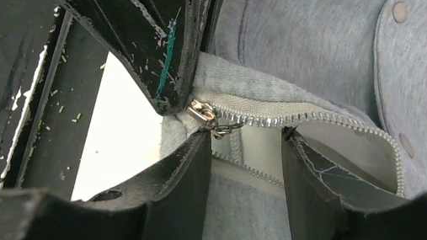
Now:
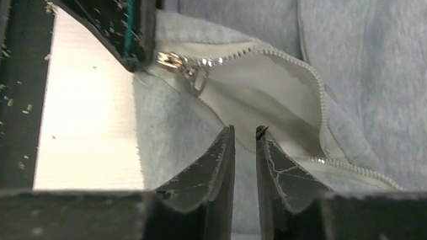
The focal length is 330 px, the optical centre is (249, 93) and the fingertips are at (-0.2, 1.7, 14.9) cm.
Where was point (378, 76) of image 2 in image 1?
out of view
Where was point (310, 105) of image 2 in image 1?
[380, 162]
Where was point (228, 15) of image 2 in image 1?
[295, 41]
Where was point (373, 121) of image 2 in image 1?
out of view
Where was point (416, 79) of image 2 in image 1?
out of view
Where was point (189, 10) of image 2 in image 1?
[251, 34]
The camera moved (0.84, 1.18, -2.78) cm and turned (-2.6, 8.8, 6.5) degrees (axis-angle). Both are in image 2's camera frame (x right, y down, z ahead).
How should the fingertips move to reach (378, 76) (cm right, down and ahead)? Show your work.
In image 1: out of view, so can't triangulate
Estimated depth ≈ 29.5 cm
Right of the camera = (x - centre x) × depth / focal length = (378 - 249) × 29.5 / 330 = 11.5 cm
Down from the camera = (y - centre y) × depth / focal length = (76 - 93) × 29.5 / 330 = -1.5 cm
From the fingertips = (right, down, depth) - fingertips = (11.5, -1.5, 29.5) - (-0.2, 1.7, 14.9) = (11.7, -3.2, 14.6) cm
Between the fingers? no
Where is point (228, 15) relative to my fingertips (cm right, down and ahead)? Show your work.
In image 1: (295, 41)
Lens distortion: small
Without the rotation = (295, 41) rotated by (2.6, -8.8, -6.5) degrees = (237, 24)
Shift in x = 237 - 228 = 9 px, too small to triangulate
Estimated depth ≈ 24.7 cm
Right of the camera = (x - centre x) × depth / focal length = (228 - 249) × 24.7 / 330 = -1.6 cm
Down from the camera = (y - centre y) × depth / focal length = (15 - 93) × 24.7 / 330 = -5.8 cm
From the fingertips = (right, down, depth) - fingertips = (-1.6, -5.8, 24.7) - (-0.2, 1.7, 14.9) = (-1.4, -7.5, 9.8) cm
Between the fingers? no
